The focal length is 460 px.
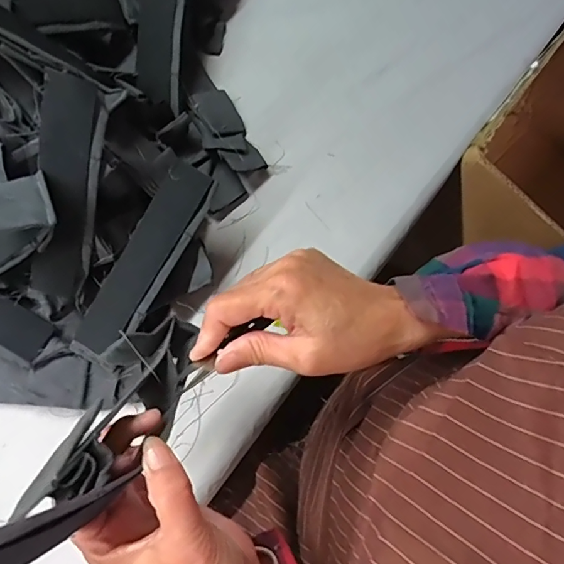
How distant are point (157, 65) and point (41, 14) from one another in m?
0.102

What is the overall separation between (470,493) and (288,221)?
313mm

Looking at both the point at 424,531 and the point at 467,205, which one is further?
the point at 467,205

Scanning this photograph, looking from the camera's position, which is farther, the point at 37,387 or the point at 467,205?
the point at 467,205

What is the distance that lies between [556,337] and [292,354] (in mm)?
135

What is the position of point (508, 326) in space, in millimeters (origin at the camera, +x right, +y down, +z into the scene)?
(144, 28, 292)

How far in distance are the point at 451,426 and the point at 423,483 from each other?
0.107ft

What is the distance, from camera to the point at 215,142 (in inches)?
18.00

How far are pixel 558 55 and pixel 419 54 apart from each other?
1.397 ft

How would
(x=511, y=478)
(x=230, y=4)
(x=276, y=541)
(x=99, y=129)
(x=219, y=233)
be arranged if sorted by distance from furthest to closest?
(x=230, y=4) > (x=219, y=233) > (x=276, y=541) > (x=99, y=129) > (x=511, y=478)

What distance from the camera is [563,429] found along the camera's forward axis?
193 mm

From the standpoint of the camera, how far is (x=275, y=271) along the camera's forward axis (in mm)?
270

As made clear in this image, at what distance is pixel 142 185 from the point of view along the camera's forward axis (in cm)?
39.9

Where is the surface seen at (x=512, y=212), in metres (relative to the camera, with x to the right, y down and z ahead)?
(0.242, -0.073, 0.482)

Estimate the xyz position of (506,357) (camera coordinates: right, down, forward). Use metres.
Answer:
(0.120, 0.040, 0.245)

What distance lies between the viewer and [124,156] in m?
0.392

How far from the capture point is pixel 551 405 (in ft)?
0.678

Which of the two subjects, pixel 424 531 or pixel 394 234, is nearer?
pixel 424 531

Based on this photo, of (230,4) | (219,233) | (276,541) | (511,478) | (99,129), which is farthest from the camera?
(230,4)

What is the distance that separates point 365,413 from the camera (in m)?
0.390

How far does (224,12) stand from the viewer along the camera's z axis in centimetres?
51.4

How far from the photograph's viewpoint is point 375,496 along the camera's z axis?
0.846 feet

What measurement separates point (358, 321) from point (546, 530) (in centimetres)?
12.6
